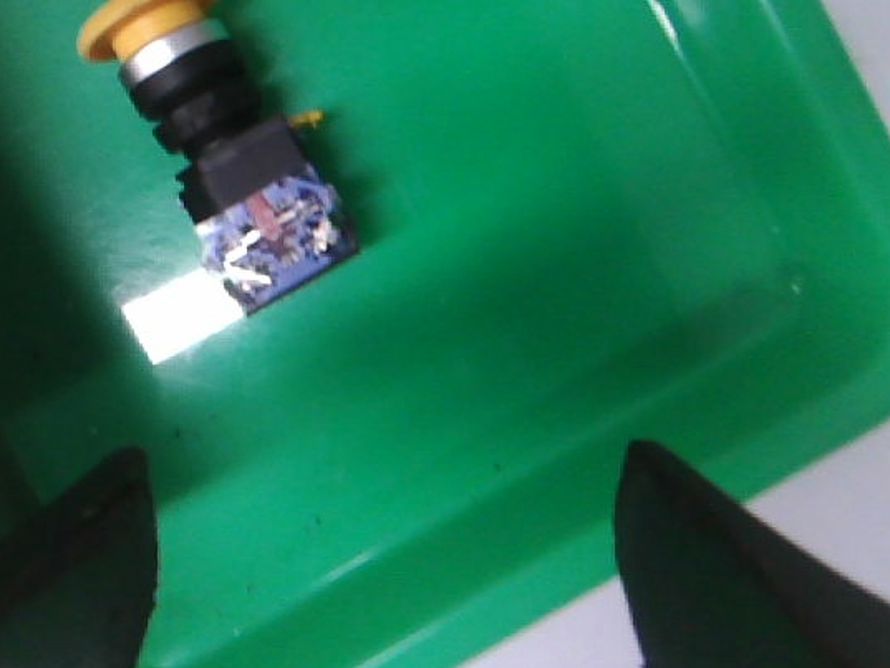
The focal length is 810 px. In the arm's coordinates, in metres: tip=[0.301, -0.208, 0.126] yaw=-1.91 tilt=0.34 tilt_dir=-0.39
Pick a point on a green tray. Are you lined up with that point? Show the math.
Green tray: at (602, 146)
Where the gripper would land: (395, 392)
Gap right in the picture ≈ 0.060 m
Gap up in the picture ≈ 0.068 m
Picture right, in the arm's axes = (cos(yaw), sin(yaw)) = (cos(-1.91), sin(-1.91)) = (-0.333, -0.943)
Picture up, in the arm's axes = (-sin(yaw), cos(yaw)) = (0.943, -0.333)
Move = gap right · picture right + gap up · picture up = 0.060 · (-0.333, -0.943) + 0.068 · (0.943, -0.333) = (0.044, -0.079) m
Target = tip + move = (0.301, -0.208) + (0.044, -0.079) = (0.345, -0.287) m
Length of the move = √(0.044² + (-0.079)²) = 0.090 m
Lined up (within 0.02 m)? 0.090 ≥ 0.02, so no
